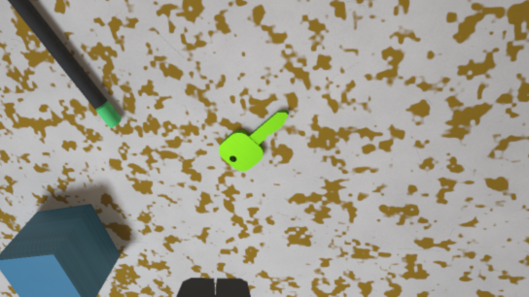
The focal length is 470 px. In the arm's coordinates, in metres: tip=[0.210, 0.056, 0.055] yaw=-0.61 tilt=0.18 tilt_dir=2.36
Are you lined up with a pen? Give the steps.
Pen: at (45, 33)
Spot straight below the gripper: (285, 65)
Offset right in the image ≈ -0.115 m
Offset up in the image ≈ 0.012 m
Image right, in the arm's axes = (cos(yaw), sin(yaw)) = (cos(-0.61), sin(-0.61)) = (0.820, -0.573)
Image up, in the arm's axes = (-sin(yaw), cos(yaw)) = (0.573, 0.820)
Move = offset right × image right + offset up × image up = -0.115 × (0.820, -0.573) + 0.012 × (0.573, 0.820) = (-0.087, 0.076) m
New position = tip + move = (0.210, 0.056) + (-0.087, 0.076) = (0.123, 0.132) m
Length of the move = √((-0.087)² + 0.076²) = 0.116 m
Lined up (within 0.02 m)? 0.116 ≥ 0.02, so no
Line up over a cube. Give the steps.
Cube: at (59, 254)
Spot straight below the gripper: (285, 65)
Offset right in the image ≈ -0.115 m
Offset up in the image ≈ -0.102 m
Image right, in the arm's axes = (cos(yaw), sin(yaw)) = (cos(-0.61), sin(-0.61)) = (0.820, -0.573)
Image up, in the arm's axes = (-sin(yaw), cos(yaw)) = (0.573, 0.820)
Move = offset right × image right + offset up × image up = -0.115 × (0.820, -0.573) + (-0.102) × (0.573, 0.820) = (-0.153, -0.018) m
New position = tip + move = (0.210, 0.056) + (-0.153, -0.018) = (0.057, 0.038) m
Length of the move = √((-0.153)² + (-0.018)²) = 0.154 m
Already lined up (within 0.02 m)? 0.154 ≥ 0.02, so no
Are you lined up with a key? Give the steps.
Key: at (250, 143)
Spot straight below the gripper: (285, 65)
Offset right in the image ≈ -0.016 m
Offset up in the image ≈ -0.042 m
Image right, in the arm's axes = (cos(yaw), sin(yaw)) = (cos(-0.61), sin(-0.61)) = (0.820, -0.573)
Image up, in the arm's axes = (-sin(yaw), cos(yaw)) = (0.573, 0.820)
Move = offset right × image right + offset up × image up = -0.016 × (0.820, -0.573) + (-0.042) × (0.573, 0.820) = (-0.037, -0.025) m
New position = tip + move = (0.210, 0.056) + (-0.037, -0.025) = (0.173, 0.031) m
Length of the move = √((-0.037)² + (-0.025)²) = 0.045 m
Lined up (within 0.02 m)? 0.045 ≥ 0.02, so no
